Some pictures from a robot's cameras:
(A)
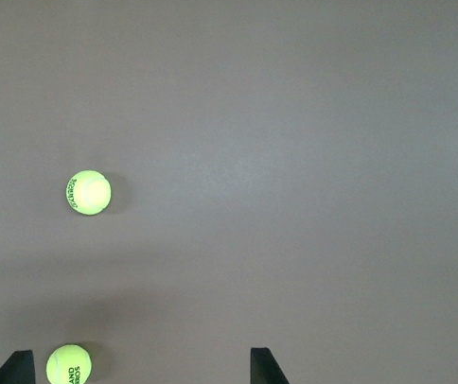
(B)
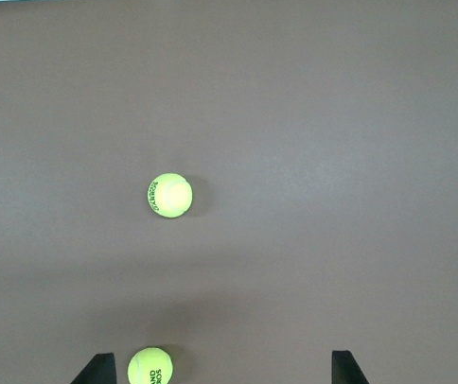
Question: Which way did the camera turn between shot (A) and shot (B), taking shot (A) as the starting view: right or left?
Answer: left

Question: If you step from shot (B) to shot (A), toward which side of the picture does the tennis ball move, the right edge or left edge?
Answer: left edge

